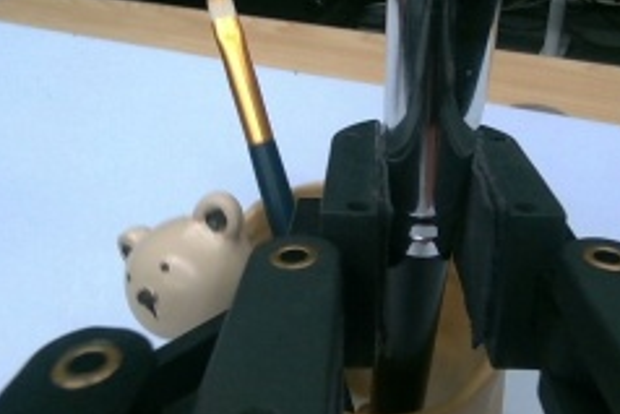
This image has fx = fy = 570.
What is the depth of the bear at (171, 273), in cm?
10.7
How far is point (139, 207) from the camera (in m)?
0.276
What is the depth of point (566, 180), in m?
0.265
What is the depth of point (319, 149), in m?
0.300
